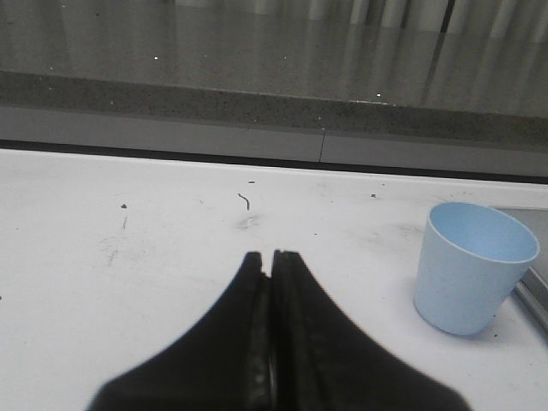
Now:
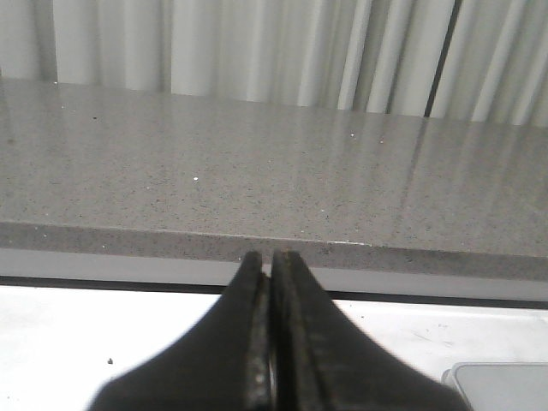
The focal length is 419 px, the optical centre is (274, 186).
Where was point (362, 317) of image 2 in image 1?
[383, 185]
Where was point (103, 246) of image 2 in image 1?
[111, 102]
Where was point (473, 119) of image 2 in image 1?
[492, 36]
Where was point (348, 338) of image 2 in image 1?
on the gripper
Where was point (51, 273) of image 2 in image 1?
[57, 136]
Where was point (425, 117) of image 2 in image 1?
[442, 32]
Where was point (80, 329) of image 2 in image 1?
[89, 182]
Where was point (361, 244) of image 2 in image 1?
[384, 104]
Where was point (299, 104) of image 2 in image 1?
[310, 18]
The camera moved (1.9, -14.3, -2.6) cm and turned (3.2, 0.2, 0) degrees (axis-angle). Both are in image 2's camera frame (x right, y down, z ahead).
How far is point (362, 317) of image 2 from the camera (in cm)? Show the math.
Same point in image 1: (383, 185)
Lens distortion: small
With the camera's turn undone = (383, 185) rotated by (-3.2, -0.2, 0) degrees = (382, 208)
Parallax in y = 208 − 317 = -109 px
Pixels from centre = 208 − 186 = 22 px
Depth = (focal length × move down − pixels from centre × move ahead) / parallax = (419 × (-14.3) − 22 × (-2.6)) / (-109) = (-5991.7 − (-57.2)) / (-109) = -5934.5 / (-109) = 54.4 cm
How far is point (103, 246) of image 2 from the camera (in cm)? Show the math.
Same point in image 1: (111, 102)
Lens distortion: small
With the camera's turn undone = (111, 102) rotated by (-3.2, -0.2, 0) degrees = (111, 126)
Parallax in y = 126 − 246 = -120 px
Pixels from centre = 126 − 186 = -60 px
Depth = (focal length × move down − pixels from centre × move ahead) / parallax = (419 × (-14.3) − (-60) × (-2.6)) / (-120) = (-5991.7 − 156) / (-120) = -6147.7 / (-120) = 51.2 cm
